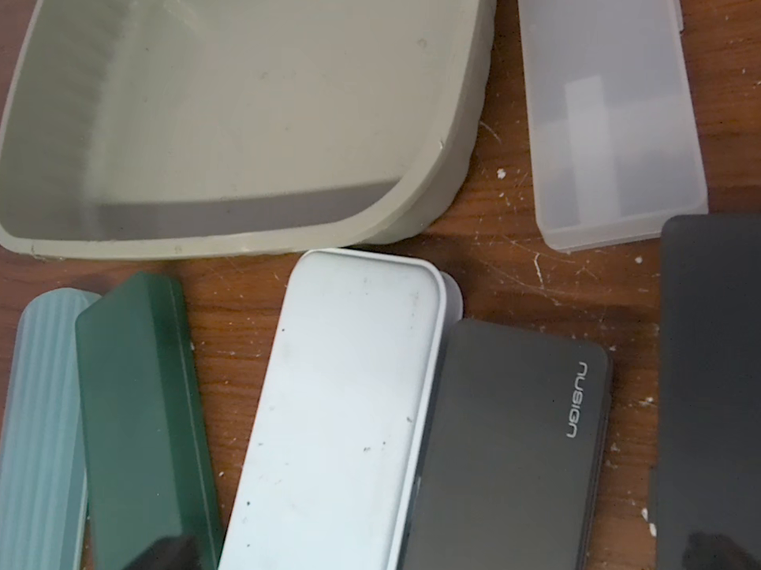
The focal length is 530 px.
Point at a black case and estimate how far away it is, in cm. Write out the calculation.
Location: (502, 506)
Endpoints: (408, 526), (583, 560)
Span in pixels = sqrt((583 - 408)**2 + (560 - 526)**2) = 178 px
Physical span ~ 6.9 cm
Depth = focal length * physical span / span in pixels = 530 * 6.9 / 178 = 20.5 cm
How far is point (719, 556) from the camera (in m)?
0.081
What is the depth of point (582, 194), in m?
0.227
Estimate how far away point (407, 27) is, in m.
0.317
